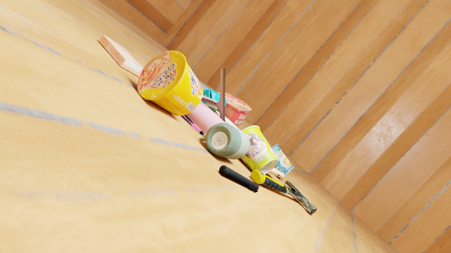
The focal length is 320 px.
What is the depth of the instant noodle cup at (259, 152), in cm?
96.3
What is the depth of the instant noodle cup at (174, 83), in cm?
79.3
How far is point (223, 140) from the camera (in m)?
0.769
